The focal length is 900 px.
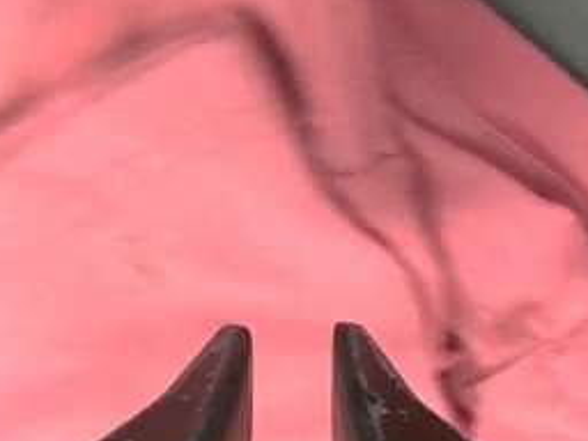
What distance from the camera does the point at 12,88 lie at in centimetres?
19.6

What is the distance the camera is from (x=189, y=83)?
0.574 feet

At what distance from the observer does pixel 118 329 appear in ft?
0.720

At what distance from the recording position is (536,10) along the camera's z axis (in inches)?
6.28

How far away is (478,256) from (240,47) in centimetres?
6.1

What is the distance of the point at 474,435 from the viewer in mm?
197

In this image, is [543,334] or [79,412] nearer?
[543,334]

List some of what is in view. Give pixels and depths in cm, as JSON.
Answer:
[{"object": "cloth", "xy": [40, 187], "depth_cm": 20.6}]

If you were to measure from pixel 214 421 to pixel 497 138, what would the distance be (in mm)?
87

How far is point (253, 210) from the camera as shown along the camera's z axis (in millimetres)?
188

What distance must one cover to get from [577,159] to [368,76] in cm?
4.2

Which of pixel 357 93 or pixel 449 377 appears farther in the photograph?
pixel 449 377

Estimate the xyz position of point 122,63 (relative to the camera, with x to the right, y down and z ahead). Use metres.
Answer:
(-0.034, -0.031, 0.180)

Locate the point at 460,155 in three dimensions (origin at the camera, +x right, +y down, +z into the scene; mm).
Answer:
(31, -12, 165)

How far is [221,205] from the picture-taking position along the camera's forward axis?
0.628 ft

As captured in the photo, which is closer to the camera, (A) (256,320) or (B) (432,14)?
(B) (432,14)

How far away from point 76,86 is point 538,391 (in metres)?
0.114

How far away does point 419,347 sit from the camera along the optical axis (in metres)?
0.189
